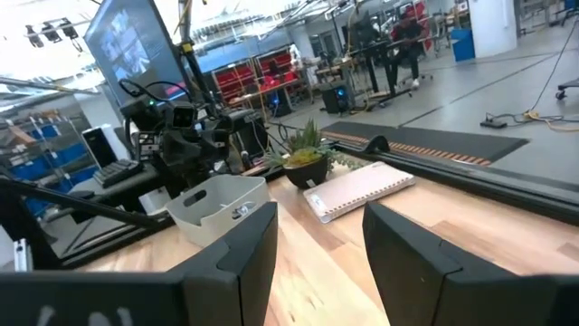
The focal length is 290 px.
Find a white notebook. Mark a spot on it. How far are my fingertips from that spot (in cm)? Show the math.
Where the fingertips would meet: pixel (321, 213), depth: about 10.9 cm
White notebook: pixel (376, 180), depth: about 54.0 cm
Ahead = object depth - fingertip depth = 54.0 - 10.9 = 43.1 cm
Right of the fingertips: about 14.3 cm
Down from the fingertips: about 1.3 cm
Straight-line distance = sqrt(ahead^2 + right^2 + down^2) = sqrt(43.1^2 + 14.3^2 + 1.3^2) = 45.4 cm
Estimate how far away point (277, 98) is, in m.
5.458
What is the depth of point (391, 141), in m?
3.568
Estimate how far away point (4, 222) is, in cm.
56.9
